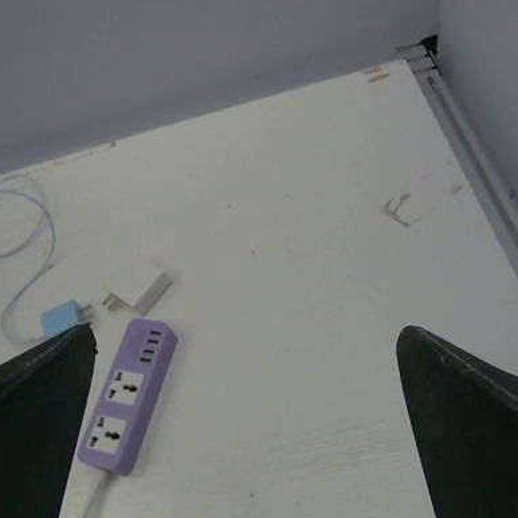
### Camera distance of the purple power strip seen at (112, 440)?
51.2 centimetres from the camera.

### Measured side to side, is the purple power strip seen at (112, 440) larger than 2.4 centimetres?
Yes.

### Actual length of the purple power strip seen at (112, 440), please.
Maybe 15.7 centimetres.

